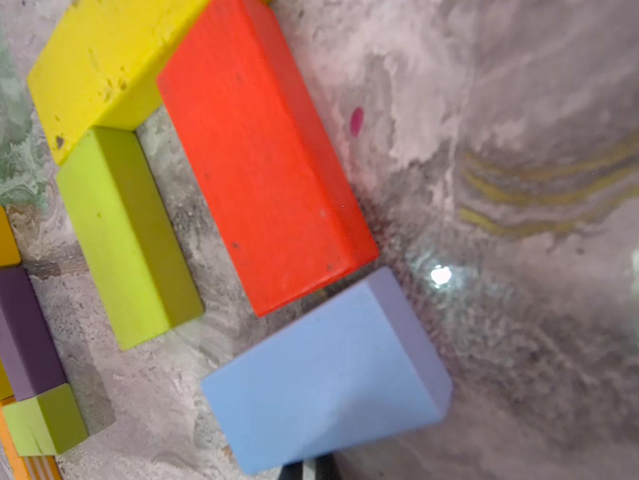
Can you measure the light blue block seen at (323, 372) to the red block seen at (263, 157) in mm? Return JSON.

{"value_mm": 44}

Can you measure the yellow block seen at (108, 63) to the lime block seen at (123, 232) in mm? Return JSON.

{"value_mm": 42}

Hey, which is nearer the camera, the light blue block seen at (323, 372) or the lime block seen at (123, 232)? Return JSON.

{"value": "light blue block"}

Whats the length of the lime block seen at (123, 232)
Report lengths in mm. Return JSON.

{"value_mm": 60}

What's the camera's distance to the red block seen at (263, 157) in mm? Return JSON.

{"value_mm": 69}

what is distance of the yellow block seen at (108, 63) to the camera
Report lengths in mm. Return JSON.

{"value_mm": 88}

